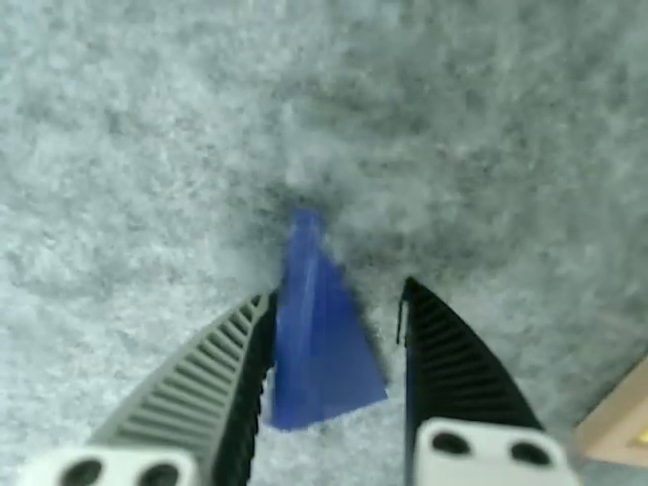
**Does the surface at (322, 184) fall at a range of less than 20 cm from the camera? True or false?**
True

**The dark blue triangle seen at (318, 344) from the surface at (554, 269), distance?**
Roughly 6.2 cm

**Depth reading at the dark blue triangle seen at (318, 344)?**
Roughly 12.0 cm

**Nearer to camera: the surface at (528, 107), or the surface at (222, 257)?**
The surface at (528, 107)

**camera to the surface at (554, 269) distance pls**
Roughly 11.2 cm

